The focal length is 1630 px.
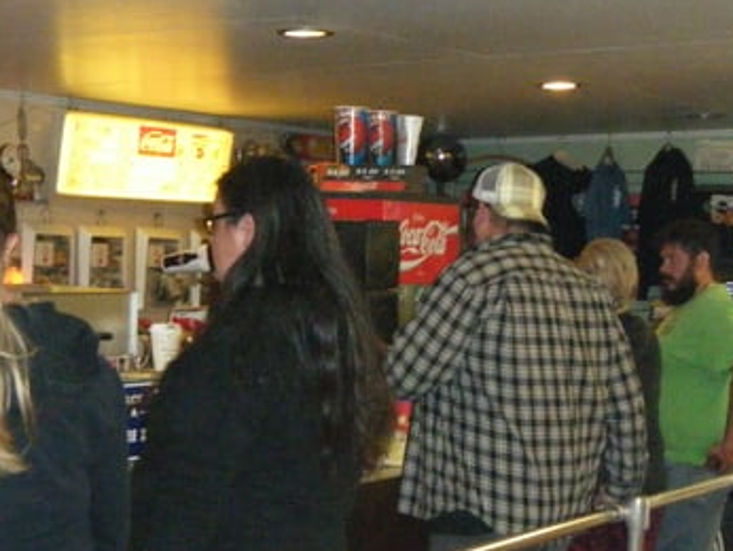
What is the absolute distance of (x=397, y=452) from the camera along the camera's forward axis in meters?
4.95

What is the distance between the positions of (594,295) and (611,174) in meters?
5.96

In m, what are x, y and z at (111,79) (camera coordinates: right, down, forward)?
(-1.22, -0.93, 7.87)

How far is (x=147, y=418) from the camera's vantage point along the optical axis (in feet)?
9.63

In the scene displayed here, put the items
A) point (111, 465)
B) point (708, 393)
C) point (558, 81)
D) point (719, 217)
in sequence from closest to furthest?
point (111, 465) → point (708, 393) → point (558, 81) → point (719, 217)

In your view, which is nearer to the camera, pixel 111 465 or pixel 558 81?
pixel 111 465

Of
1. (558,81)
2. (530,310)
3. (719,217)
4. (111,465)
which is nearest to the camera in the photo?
(111,465)

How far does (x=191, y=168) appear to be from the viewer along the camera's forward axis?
9609 mm

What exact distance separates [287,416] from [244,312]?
196 mm

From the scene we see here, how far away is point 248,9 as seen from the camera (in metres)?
5.39

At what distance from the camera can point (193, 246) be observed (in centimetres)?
997

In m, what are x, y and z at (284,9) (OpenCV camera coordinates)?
(-0.26, -0.86, 5.34)

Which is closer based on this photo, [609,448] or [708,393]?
[609,448]

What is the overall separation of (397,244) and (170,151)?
4032mm

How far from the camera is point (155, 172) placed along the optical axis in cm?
942

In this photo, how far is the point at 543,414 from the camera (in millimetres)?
3800

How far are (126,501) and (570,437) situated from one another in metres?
1.52

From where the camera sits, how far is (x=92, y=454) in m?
2.53

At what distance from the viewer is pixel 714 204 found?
9898mm

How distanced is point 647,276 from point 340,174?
15.7 ft

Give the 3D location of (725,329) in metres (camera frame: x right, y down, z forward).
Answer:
(1.19, 0.18, 5.37)

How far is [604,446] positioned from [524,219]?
0.64m

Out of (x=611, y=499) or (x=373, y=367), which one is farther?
(x=611, y=499)
